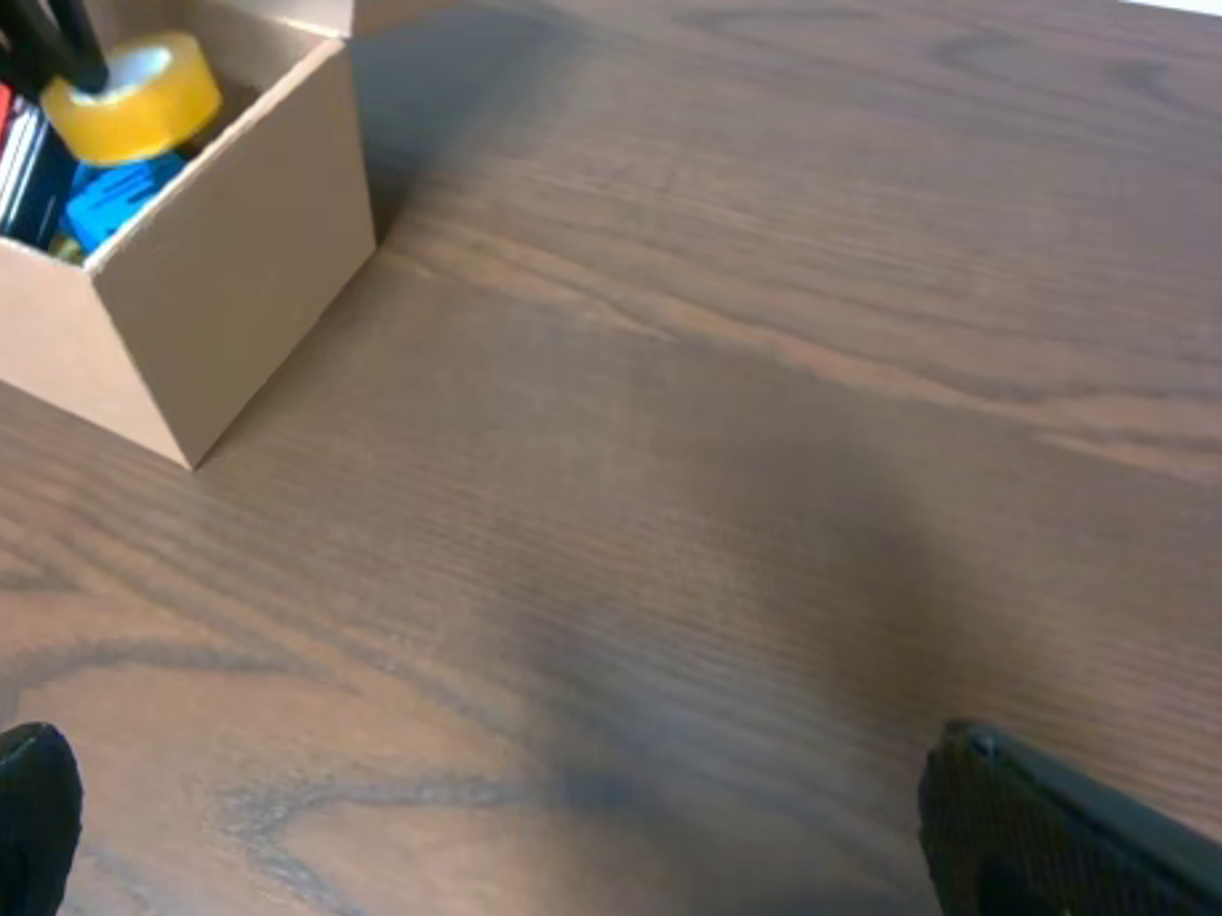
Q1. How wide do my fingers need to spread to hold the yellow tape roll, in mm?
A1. 37

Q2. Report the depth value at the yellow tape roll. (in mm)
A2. 288

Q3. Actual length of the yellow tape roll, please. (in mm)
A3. 54

